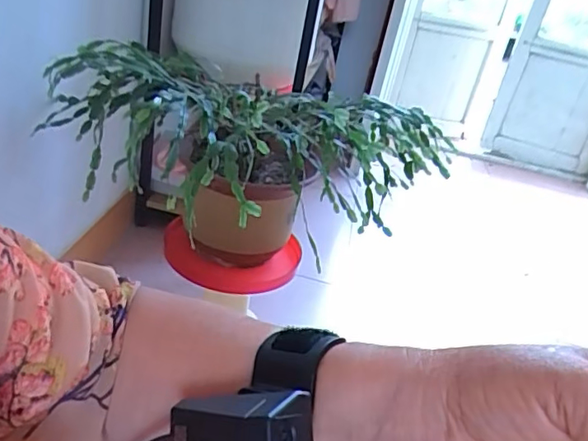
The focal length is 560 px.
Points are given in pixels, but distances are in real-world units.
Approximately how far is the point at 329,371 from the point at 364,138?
71.4cm

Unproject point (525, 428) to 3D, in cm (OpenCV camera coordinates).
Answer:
(8.4, 7.5, 20.2)

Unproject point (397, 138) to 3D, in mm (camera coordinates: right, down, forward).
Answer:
(211, -167, 1139)

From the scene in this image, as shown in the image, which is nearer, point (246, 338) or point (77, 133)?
point (246, 338)

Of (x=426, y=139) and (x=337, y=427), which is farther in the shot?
(x=426, y=139)

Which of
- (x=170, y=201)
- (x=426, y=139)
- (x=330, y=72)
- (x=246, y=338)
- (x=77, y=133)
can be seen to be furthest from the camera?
(x=330, y=72)

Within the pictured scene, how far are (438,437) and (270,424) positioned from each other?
0.235ft

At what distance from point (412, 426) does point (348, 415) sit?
0.029 metres

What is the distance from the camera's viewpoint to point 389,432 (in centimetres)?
24.1

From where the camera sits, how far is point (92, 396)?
12.09 inches

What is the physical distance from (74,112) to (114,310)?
0.668 metres

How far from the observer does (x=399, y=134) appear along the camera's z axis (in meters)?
1.134

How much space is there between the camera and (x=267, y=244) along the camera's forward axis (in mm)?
1112

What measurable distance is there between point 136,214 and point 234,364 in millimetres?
1396

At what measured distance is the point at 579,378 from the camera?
0.648 feet

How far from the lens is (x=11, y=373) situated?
0.257 meters

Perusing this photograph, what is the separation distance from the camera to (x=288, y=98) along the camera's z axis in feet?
3.707

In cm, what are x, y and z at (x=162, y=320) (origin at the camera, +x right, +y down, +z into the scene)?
(-7.5, 5.7, 31.8)

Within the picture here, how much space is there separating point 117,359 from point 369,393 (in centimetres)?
14.4

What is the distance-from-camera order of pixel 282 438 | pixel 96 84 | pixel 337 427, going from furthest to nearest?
1. pixel 96 84
2. pixel 337 427
3. pixel 282 438

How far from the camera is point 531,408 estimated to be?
0.201 meters

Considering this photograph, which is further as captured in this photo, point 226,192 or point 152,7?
point 152,7

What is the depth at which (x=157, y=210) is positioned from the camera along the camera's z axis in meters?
1.587
